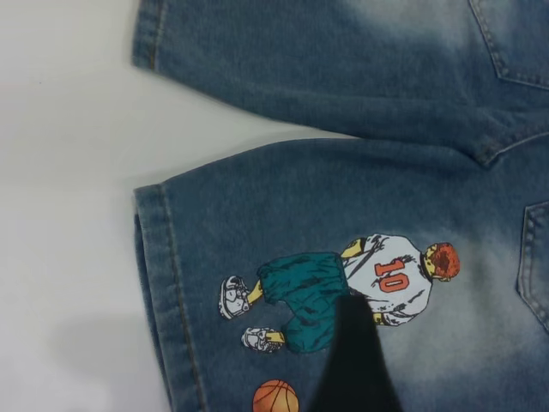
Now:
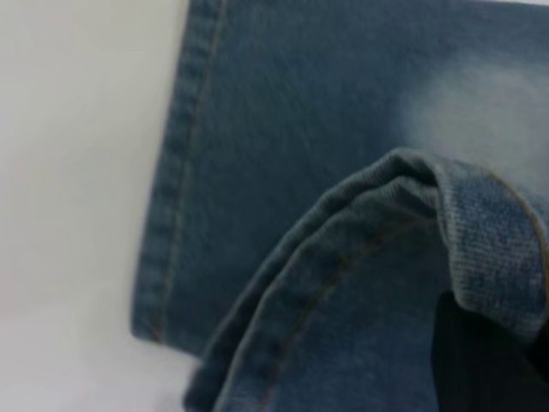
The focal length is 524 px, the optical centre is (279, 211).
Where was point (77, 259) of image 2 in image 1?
out of view
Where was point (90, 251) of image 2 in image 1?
out of view
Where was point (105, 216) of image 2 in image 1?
out of view
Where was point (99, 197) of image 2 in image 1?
out of view
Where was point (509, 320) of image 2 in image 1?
on the gripper
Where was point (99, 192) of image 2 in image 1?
out of view
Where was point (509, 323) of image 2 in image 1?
on the gripper
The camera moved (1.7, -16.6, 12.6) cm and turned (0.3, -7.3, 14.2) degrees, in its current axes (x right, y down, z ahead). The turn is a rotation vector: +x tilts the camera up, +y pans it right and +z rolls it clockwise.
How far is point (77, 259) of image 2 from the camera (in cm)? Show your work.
Same point in image 1: out of view, so can't triangulate
Depth ≈ 23.8 cm
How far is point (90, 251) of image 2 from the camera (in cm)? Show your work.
Same point in image 1: out of view, so can't triangulate
Depth ≈ 23.9 cm
